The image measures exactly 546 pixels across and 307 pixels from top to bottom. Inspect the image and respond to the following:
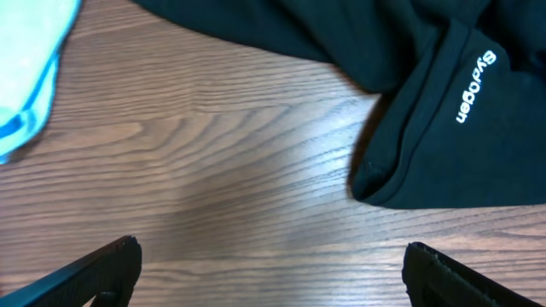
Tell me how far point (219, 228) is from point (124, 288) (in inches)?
5.95

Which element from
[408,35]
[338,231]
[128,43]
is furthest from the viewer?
[128,43]

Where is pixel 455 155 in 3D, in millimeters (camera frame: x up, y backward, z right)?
(-1, -195, 129)

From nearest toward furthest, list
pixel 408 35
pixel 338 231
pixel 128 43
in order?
pixel 408 35, pixel 338 231, pixel 128 43

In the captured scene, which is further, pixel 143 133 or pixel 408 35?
pixel 143 133

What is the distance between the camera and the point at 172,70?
24.6 centimetres

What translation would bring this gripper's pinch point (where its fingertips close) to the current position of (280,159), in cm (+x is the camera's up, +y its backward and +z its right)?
(3.0, -14.0, 0.6)

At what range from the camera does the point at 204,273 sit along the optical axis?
0.766 ft

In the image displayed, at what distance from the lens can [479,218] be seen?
223 millimetres

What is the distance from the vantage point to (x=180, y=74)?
24.6 centimetres

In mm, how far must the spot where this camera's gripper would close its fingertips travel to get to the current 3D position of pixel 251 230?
143

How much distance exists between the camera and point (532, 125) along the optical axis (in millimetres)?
198

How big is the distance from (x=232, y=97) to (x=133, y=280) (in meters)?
0.18

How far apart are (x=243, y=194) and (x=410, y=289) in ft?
0.53

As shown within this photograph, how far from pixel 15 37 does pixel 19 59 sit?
0.070 ft

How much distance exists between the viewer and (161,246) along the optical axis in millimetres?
237

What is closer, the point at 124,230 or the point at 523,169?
the point at 523,169

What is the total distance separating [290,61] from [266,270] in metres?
0.18

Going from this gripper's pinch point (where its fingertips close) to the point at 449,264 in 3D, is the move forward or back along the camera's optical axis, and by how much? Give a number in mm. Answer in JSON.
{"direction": "back", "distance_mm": 21}

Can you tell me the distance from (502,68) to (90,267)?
251mm

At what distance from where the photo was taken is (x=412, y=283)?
90 mm

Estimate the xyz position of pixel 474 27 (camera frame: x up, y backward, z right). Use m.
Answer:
(0.090, -0.195, 0.143)

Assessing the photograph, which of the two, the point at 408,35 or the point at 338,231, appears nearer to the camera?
the point at 408,35

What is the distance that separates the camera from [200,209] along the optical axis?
23.7 cm

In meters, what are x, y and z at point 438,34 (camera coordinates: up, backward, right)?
(0.085, -0.195, 0.117)

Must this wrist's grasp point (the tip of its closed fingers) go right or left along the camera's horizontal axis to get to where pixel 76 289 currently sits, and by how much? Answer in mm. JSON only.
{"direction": "left", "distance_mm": 46}

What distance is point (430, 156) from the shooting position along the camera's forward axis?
0.20m
